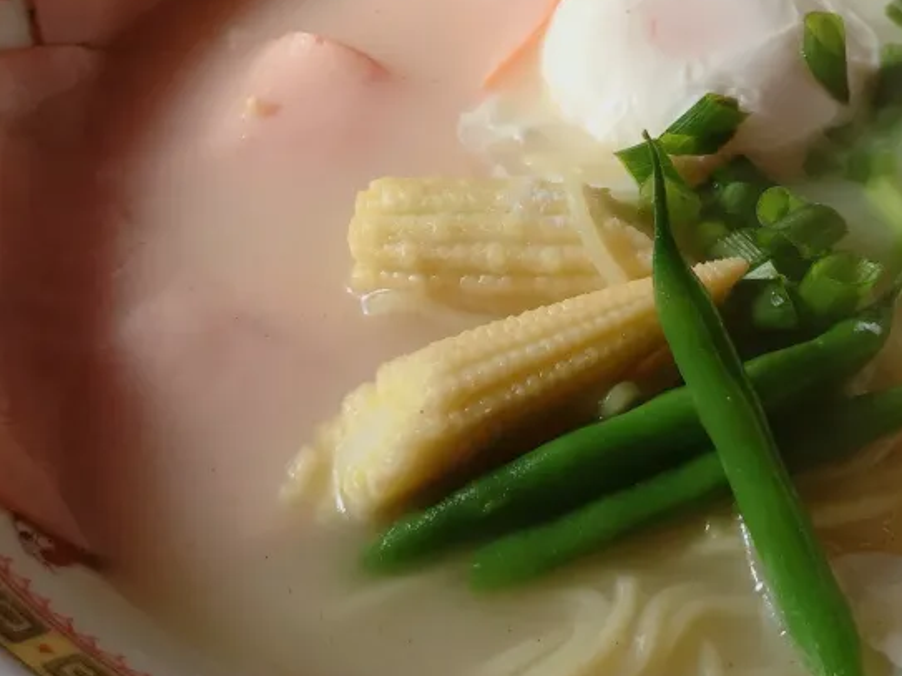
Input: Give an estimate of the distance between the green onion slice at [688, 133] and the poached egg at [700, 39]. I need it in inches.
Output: 0.8 inches or so.
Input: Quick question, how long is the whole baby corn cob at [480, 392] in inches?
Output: Approximately 2.5 inches.
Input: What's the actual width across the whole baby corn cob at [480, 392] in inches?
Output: 0.5 inches
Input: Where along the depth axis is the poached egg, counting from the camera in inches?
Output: Roughly 10.4 inches.
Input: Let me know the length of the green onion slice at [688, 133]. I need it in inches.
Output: I'd say 0.7 inches.
